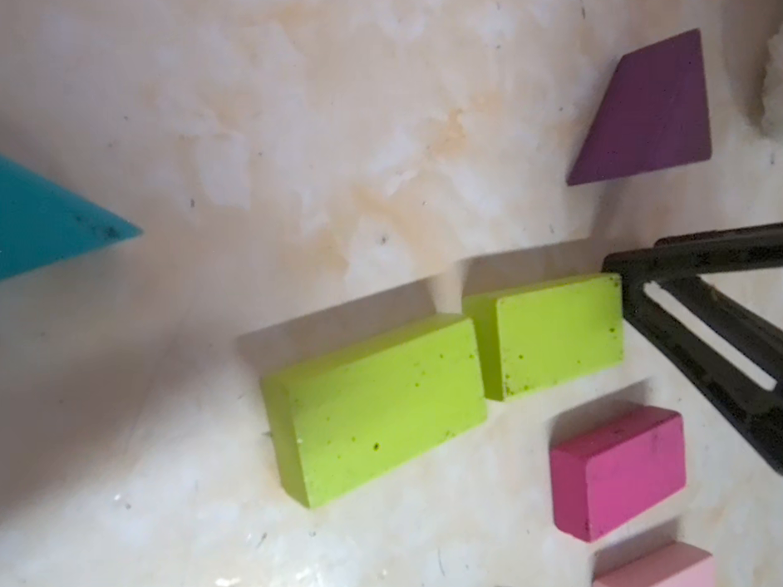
At what distance from the camera does the magenta block located at (x=620, y=467) appear, in inches? Round it.
8 inches
check: width of the magenta block located at (x=620, y=467) < 1.8 inches? Reply YES or NO.
YES
